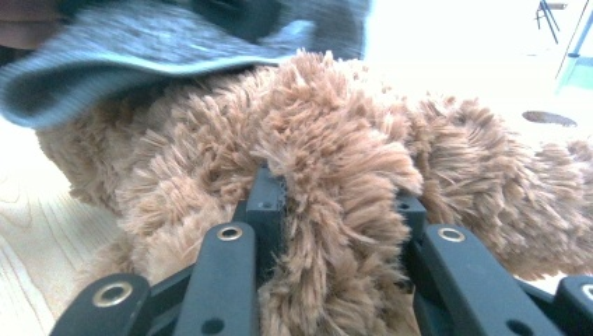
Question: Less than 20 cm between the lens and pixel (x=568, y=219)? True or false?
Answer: true

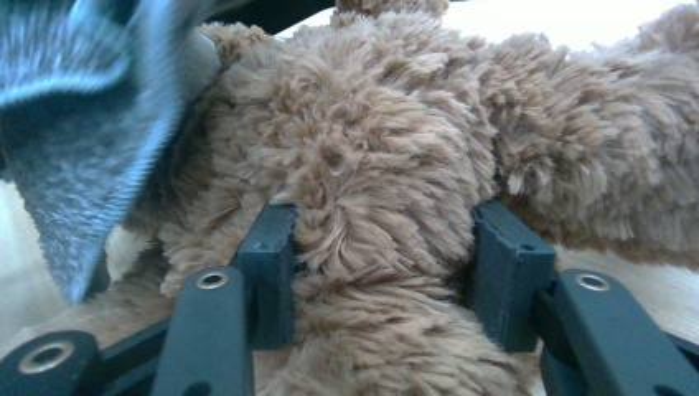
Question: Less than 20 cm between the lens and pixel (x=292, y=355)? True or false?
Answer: true

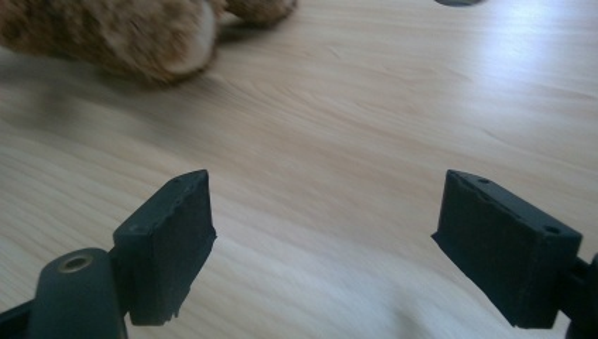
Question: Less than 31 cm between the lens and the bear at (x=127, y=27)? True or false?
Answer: true

